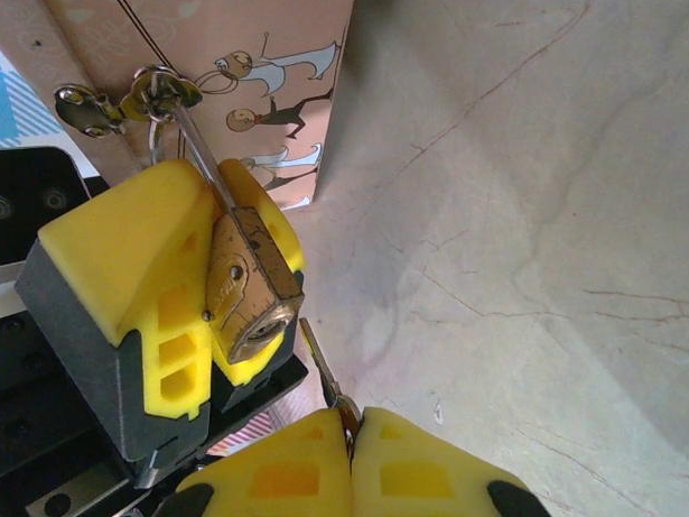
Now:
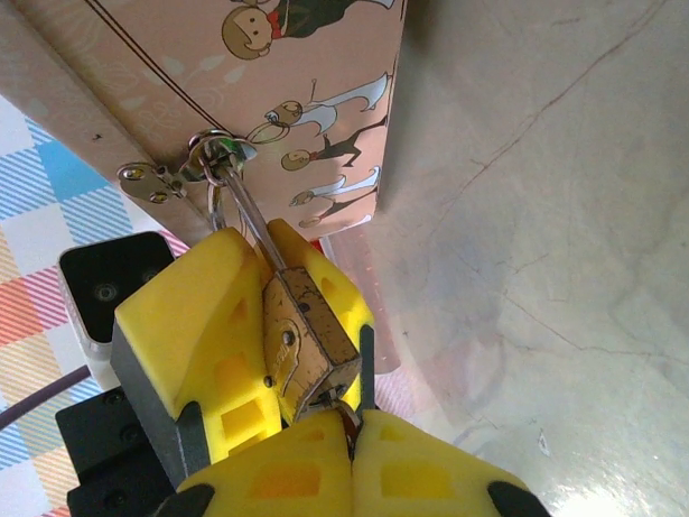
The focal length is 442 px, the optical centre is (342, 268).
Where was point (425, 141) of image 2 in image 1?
[369, 127]
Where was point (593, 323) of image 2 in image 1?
[496, 290]
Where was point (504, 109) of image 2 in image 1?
[447, 98]
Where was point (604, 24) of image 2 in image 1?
[537, 29]
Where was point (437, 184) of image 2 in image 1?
[375, 168]
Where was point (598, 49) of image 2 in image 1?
[530, 50]
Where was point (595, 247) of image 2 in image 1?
[507, 221]
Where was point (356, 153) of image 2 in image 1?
[300, 124]
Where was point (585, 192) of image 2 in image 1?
[505, 172]
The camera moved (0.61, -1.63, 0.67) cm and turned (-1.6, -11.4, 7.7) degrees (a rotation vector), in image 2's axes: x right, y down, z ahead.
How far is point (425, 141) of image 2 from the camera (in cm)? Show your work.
Match in image 1: (369, 127)
Lens distortion: small
Corrected for the turn = (369, 127) rotated by (1.6, 11.4, -7.7) degrees = (439, 101)
Disparity in y = 101 - 141 = -40 px
Pixels from centre = 101 - 268 = -167 px
Depth = (focal length × move down - pixels from centre × move ahead) / disparity = (442 × (-1.63) - (-167) × 0.67) / (-40) = (-720.46 - (-111.89)) / (-40) = -608.57 / (-40) = 15.2 cm
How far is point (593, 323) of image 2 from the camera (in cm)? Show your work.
Match in image 1: (496, 290)
Lens distortion: small
Corrected for the turn = (496, 290) rotated by (1.6, 11.4, -7.7) degrees = (604, 250)
Disparity in y = 250 - 323 = -73 px
Pixels from centre = 250 - 268 = -18 px
Depth = (focal length × move down - pixels from centre × move ahead) / disparity = (442 × (-1.63) - (-18) × 0.67) / (-73) = (-720.46 - (-12.06)) / (-73) = -708.4 / (-73) = 9.7 cm
